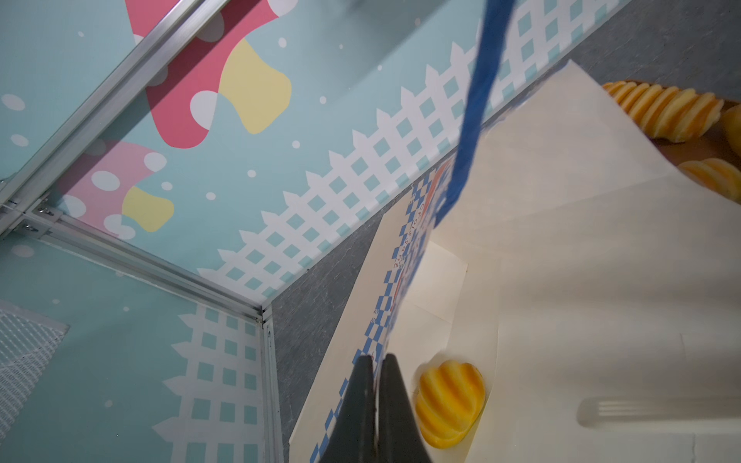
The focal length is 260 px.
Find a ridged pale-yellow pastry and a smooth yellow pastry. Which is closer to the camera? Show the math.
Ridged pale-yellow pastry: pixel (675, 114), depth: about 32.7 cm
Smooth yellow pastry: pixel (449, 404), depth: about 25.9 cm
Depths: 25.9 < 32.7
Answer: smooth yellow pastry
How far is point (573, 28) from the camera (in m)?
0.558
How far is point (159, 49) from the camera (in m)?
0.325
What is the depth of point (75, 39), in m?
0.314
